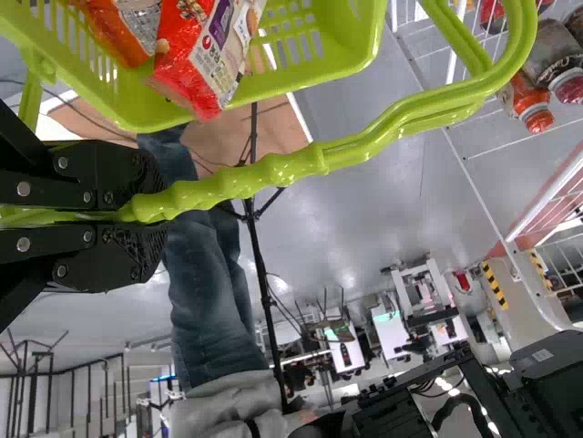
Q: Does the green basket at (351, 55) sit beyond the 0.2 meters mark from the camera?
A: yes
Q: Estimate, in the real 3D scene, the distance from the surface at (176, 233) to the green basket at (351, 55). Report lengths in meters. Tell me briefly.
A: Roughly 0.871 meters.
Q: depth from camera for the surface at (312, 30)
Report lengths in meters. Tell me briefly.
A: Around 0.367 meters.
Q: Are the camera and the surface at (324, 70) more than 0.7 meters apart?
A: no
